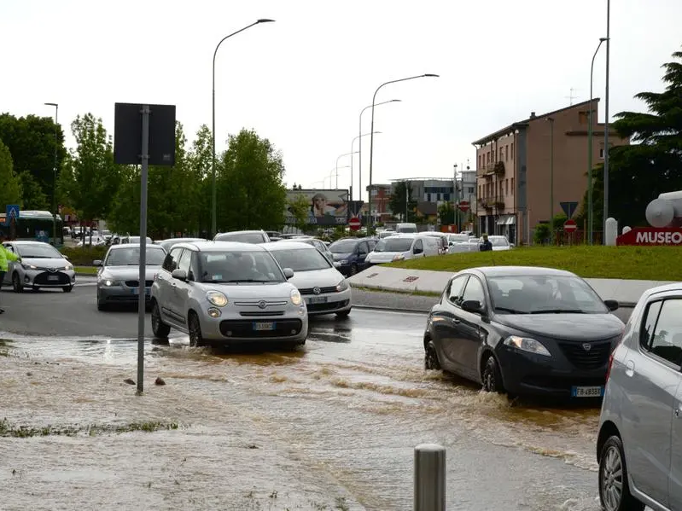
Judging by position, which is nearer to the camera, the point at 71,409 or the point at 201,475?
the point at 201,475

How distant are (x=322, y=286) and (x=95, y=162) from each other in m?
46.9

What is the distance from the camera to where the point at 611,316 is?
12.4 metres

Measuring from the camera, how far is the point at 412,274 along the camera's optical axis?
33.1 metres

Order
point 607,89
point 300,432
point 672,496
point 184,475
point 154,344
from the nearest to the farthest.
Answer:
point 672,496
point 184,475
point 300,432
point 154,344
point 607,89

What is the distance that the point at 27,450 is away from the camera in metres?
8.23

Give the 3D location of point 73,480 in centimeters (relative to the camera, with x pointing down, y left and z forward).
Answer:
(147, 174, 720)

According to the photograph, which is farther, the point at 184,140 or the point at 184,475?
the point at 184,140

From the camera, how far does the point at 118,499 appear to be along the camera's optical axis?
263 inches

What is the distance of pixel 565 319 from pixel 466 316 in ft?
4.43

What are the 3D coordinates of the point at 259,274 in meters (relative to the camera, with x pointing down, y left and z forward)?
(0.31, 1.32, 18.07)

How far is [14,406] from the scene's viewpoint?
34.7ft

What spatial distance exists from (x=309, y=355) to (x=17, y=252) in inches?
760

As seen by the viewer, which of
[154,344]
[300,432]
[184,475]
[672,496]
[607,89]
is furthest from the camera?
[607,89]

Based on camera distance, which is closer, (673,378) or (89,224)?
(673,378)

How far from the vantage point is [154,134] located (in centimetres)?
1149

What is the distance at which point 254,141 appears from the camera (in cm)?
7146

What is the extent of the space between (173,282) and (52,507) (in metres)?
12.3

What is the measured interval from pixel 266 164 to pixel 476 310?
59.9 metres

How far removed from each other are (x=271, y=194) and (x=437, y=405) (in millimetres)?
59831

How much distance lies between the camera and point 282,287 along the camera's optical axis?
17.5 metres

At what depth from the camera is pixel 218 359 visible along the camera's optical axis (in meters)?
16.1

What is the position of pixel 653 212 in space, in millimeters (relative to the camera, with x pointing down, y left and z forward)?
(-1724, -12616, 44781)
